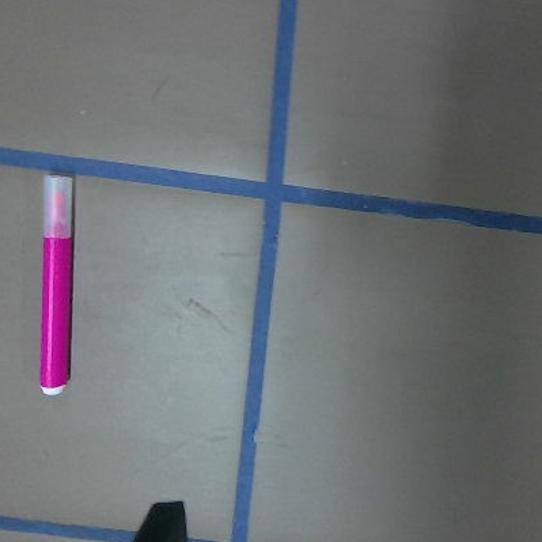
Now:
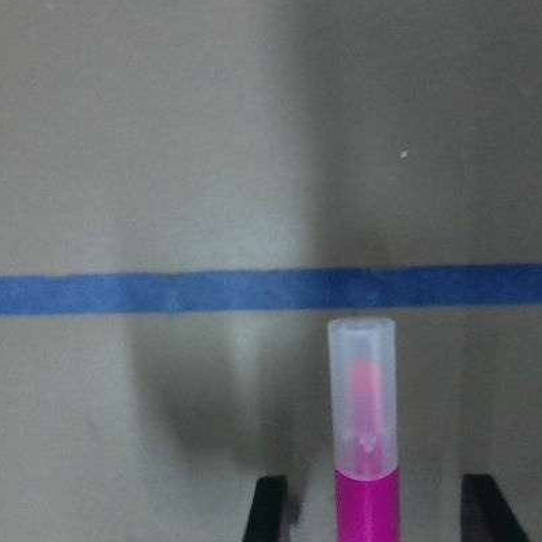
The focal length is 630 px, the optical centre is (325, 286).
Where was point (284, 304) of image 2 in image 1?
[33, 166]
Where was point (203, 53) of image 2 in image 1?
[8, 58]
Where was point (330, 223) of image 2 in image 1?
[55, 135]
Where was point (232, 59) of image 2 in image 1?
[20, 62]
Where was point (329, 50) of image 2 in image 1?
[59, 65]
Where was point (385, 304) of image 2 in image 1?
[75, 173]
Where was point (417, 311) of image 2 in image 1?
[89, 178]
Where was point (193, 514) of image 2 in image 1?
out of view
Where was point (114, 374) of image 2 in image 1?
out of view
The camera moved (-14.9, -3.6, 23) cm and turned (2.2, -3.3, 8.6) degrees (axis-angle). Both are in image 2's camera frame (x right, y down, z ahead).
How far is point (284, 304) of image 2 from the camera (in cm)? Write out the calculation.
Match in image 1: (33, 166)
Lens distortion: small
With the camera's turn undone = (33, 166) rotated by (-2.2, 3.3, -8.6) degrees = (65, 234)
Shift in x = 65 − 284 = -219 px
Pixels from centre = 65 − 325 = -260 px
Depth = (focal length × move right − pixels from centre × move ahead) / shift = (630 × (-14.9) − (-260) × 23) / (-219) = (-9387 − (-5980)) / (-219) = -3407 / (-219) = 15.6 cm
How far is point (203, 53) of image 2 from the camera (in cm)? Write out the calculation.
Match in image 1: (8, 58)
Lens distortion: small
With the camera's turn undone = (8, 58) rotated by (-2.2, 3.3, -8.6) degrees = (28, 136)
Shift in x = 28 − 203 = -175 px
Pixels from centre = 28 − 325 = -297 px
Depth = (focal length × move right − pixels from centre × move ahead) / shift = (630 × (-14.9) − (-297) × 23) / (-175) = (-9387 − (-6831)) / (-175) = -2556 / (-175) = 14.6 cm
